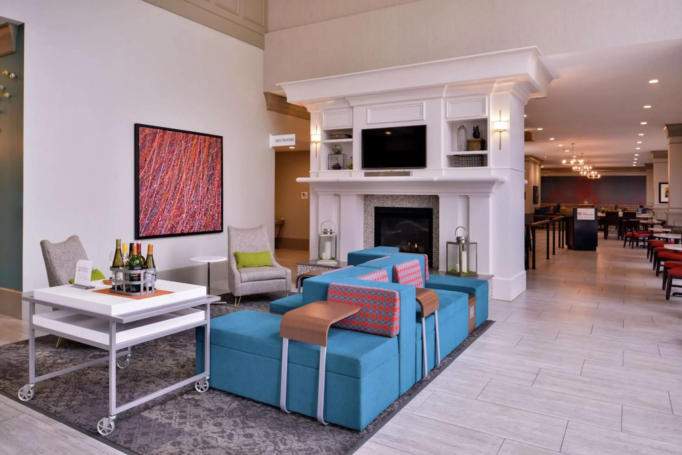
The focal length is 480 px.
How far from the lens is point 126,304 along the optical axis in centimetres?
284

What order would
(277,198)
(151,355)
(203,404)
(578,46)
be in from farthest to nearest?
(277,198), (578,46), (151,355), (203,404)

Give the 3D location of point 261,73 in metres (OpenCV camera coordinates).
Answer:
(-1.39, -2.69, 8.40)

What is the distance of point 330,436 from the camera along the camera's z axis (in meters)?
2.78

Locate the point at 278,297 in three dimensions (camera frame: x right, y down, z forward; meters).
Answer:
(-0.87, 0.97, 6.69)

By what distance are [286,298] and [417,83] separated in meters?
3.73

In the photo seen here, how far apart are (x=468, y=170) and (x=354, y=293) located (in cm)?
390

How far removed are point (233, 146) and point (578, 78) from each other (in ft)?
17.3

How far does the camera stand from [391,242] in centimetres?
759

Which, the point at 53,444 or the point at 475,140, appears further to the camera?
the point at 475,140

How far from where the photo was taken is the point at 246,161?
8109 mm

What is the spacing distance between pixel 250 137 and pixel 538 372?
597cm

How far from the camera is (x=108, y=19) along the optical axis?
6.01 m

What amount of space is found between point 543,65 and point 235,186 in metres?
4.88

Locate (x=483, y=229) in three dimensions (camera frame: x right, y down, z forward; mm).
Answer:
(1943, 33, 6602)

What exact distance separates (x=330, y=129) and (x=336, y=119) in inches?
9.3

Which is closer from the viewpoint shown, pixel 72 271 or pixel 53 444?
pixel 53 444

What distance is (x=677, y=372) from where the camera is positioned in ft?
12.6

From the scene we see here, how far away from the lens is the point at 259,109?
835cm

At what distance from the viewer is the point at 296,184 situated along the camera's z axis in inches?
469

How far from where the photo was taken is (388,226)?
7609 mm

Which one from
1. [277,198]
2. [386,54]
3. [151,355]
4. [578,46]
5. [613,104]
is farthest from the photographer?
[277,198]
